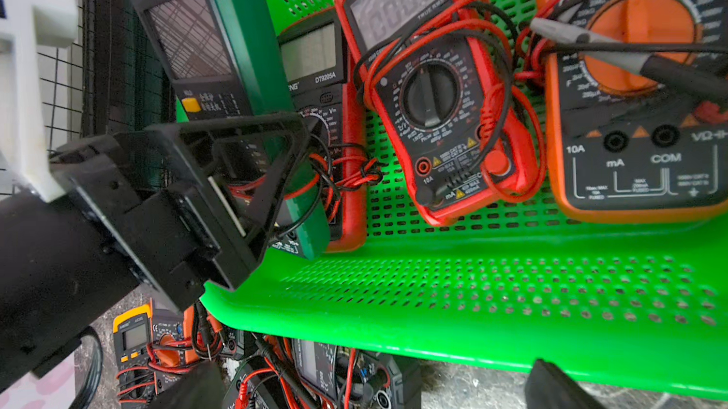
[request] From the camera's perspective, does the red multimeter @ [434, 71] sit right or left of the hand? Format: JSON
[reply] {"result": "right"}
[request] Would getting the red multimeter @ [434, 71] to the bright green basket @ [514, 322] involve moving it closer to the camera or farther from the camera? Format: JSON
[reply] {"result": "closer"}
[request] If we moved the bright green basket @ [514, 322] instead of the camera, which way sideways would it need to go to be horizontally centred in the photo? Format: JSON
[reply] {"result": "left"}
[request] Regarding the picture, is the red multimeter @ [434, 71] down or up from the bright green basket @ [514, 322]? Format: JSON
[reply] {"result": "up"}
